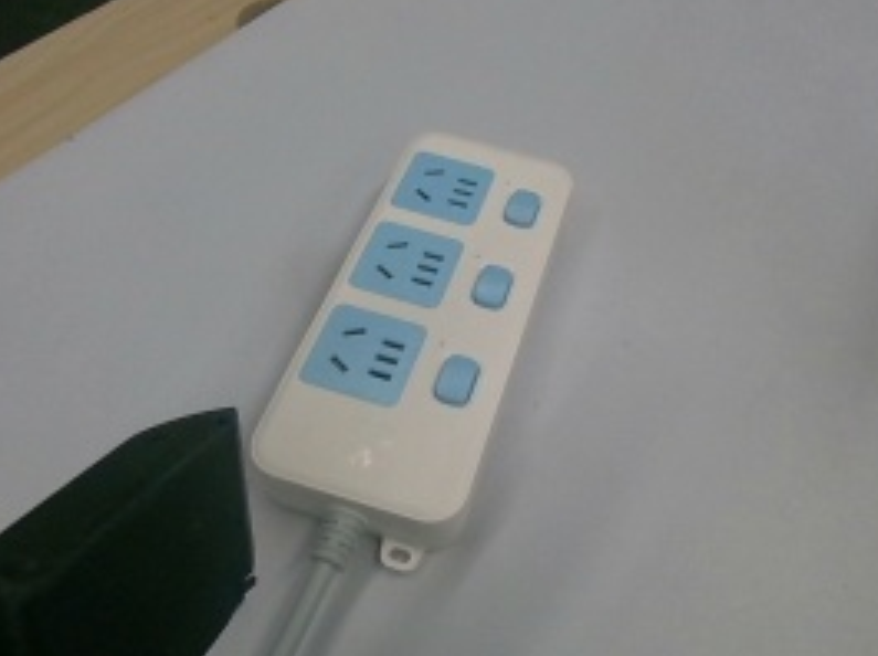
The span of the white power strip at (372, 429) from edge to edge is 7 centimeters.
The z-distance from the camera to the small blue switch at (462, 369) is 25 centimeters.
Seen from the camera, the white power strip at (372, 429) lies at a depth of 23 centimeters.
